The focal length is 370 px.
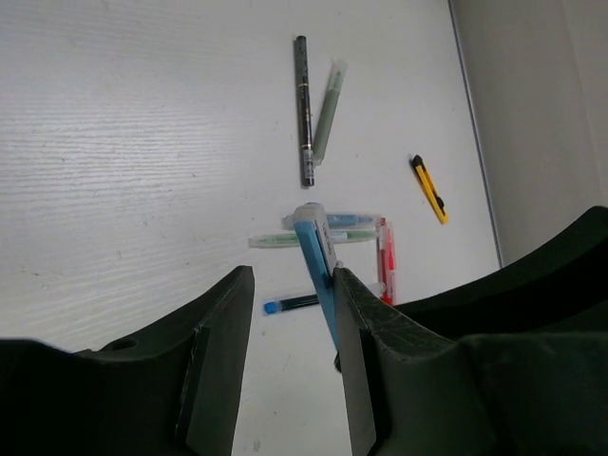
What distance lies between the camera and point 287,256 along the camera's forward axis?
316 mm

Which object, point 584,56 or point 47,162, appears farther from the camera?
point 584,56

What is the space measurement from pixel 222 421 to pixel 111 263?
0.169 meters

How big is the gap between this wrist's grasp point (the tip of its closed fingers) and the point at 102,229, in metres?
0.144

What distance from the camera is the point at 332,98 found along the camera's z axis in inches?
14.27

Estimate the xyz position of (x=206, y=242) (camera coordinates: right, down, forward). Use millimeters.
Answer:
(-73, 7, 270)

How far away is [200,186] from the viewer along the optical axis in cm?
27.2

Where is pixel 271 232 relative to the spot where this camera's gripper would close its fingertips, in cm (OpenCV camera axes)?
(-2.3, -1.7, 15.8)

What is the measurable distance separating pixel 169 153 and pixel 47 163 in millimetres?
73

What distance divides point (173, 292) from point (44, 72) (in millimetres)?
152

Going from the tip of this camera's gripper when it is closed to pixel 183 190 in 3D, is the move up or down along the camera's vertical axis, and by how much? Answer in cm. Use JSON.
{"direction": "up", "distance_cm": 4.7}

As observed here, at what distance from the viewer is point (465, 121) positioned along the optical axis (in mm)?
555

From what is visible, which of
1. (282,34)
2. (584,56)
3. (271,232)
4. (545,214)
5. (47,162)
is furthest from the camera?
(545,214)

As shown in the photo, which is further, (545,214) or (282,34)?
(545,214)

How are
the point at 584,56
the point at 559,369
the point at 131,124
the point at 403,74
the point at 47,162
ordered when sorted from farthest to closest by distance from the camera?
the point at 584,56, the point at 403,74, the point at 131,124, the point at 47,162, the point at 559,369

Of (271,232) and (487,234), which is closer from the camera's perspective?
(271,232)

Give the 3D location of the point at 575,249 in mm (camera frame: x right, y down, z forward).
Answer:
(96, 6, 131)

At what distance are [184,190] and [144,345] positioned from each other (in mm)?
205

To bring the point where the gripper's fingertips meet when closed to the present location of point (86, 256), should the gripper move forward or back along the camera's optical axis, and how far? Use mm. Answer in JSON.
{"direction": "forward", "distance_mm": 71}

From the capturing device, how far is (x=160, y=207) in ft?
0.823

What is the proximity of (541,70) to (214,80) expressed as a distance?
1.699 ft

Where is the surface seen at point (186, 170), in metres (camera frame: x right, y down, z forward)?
(-0.086, -0.045, 0.266)

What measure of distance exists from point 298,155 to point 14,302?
0.754 feet

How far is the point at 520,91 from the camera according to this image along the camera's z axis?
582 mm

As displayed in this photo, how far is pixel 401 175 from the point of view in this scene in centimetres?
43.4

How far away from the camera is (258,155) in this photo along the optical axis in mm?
307

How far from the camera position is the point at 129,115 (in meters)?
0.244
